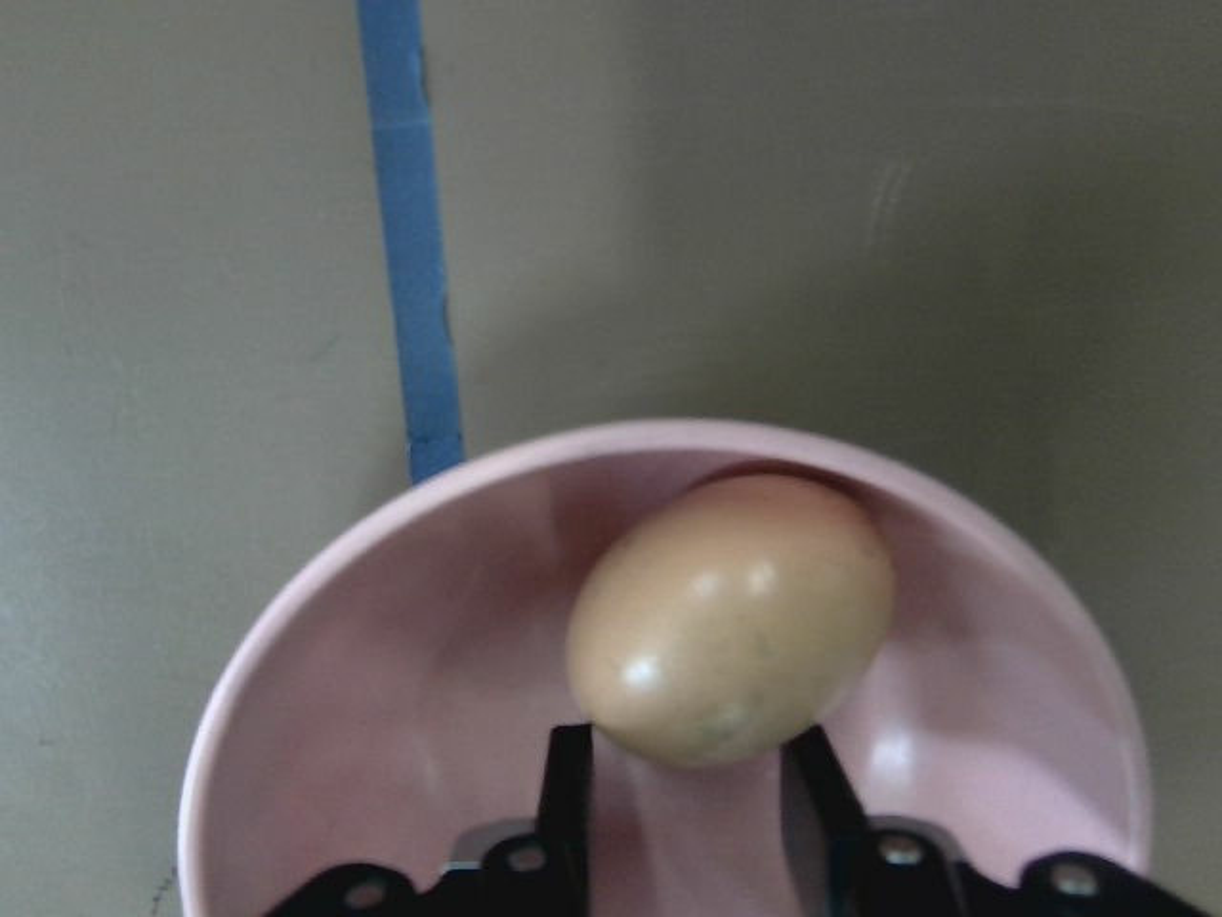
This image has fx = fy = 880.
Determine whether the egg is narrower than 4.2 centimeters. No.
